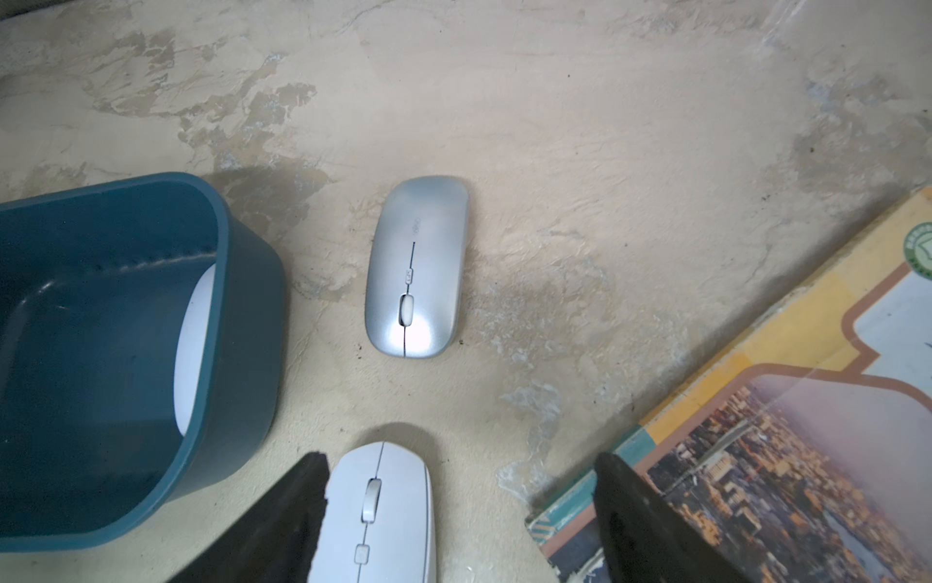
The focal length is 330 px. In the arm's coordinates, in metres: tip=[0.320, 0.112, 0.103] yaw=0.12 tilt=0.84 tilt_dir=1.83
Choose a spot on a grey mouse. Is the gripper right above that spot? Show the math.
Grey mouse: at (419, 244)
Spot straight below the gripper: (486, 453)
Error right in the image ≈ -0.036 m
Error up in the image ≈ 0.105 m
Image right, in the arm's axes = (cos(yaw), sin(yaw)) = (cos(0.12), sin(0.12)) = (0.993, 0.120)
Image up, in the arm's axes = (-sin(yaw), cos(yaw)) = (-0.120, 0.993)
Move = error right × image right + error up × image up = -0.036 × (0.993, 0.120) + 0.105 × (-0.120, 0.993) = (-0.048, 0.100) m
Target = tip + move = (0.320, 0.112) + (-0.048, 0.100) = (0.272, 0.212) m
Distance to move = √((-0.048)² + 0.100²) = 0.111 m
Lined up (within 0.02 m)? 0.111 ≥ 0.02, so no
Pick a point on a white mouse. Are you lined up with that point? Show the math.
White mouse: at (376, 543)
Spot straight below the gripper: (486, 453)
Error right in the image ≈ -0.048 m
Error up in the image ≈ -0.034 m
Image right, in the arm's axes = (cos(yaw), sin(yaw)) = (cos(0.12), sin(0.12)) = (0.993, 0.120)
Image up, in the arm's axes = (-sin(yaw), cos(yaw)) = (-0.120, 0.993)
Move = error right × image right + error up × image up = -0.048 × (0.993, 0.120) + (-0.034) × (-0.120, 0.993) = (-0.044, -0.040) m
Target = tip + move = (0.320, 0.112) + (-0.044, -0.040) = (0.276, 0.072) m
Distance to move = √((-0.044)² + (-0.040)²) = 0.059 m
Lined up (within 0.02 m)? 0.059 ≥ 0.02, so no
